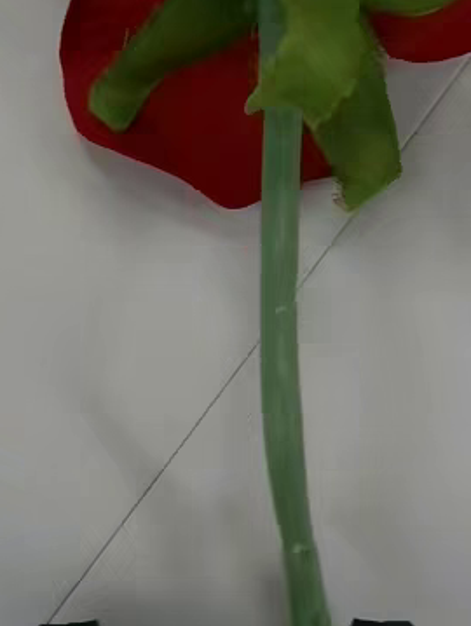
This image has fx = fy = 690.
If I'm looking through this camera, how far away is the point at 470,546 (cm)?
about 11.1 centimeters
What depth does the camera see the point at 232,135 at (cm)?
about 10.9 centimeters
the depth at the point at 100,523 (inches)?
about 4.2 inches
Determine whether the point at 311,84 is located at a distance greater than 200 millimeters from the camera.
no
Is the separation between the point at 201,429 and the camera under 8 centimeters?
no
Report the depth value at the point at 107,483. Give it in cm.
about 10.7 centimeters
